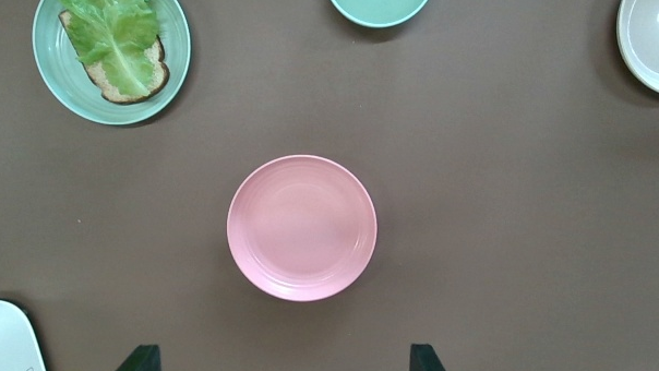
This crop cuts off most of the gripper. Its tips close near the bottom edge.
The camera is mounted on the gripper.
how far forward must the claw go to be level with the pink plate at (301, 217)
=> around 41.4 cm
